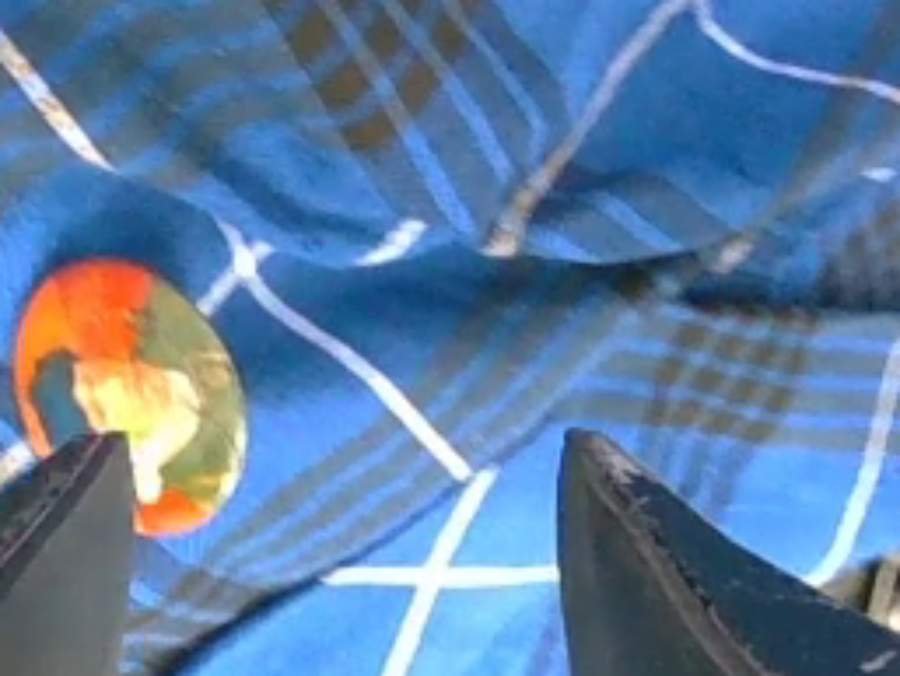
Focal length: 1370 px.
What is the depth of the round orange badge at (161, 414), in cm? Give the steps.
Actual size ≈ 4.2 cm
Opposite edges: (27, 309), (240, 475)
Size in pixels = √((240 − 27)² + (475 − 309)²) = 270 px
Distance = focal length × actual size / size in pixels = 1370 × 4.2 / 270 = 21.3 cm
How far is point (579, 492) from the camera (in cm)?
13.3
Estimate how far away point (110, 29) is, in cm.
18.2
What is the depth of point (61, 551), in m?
0.114
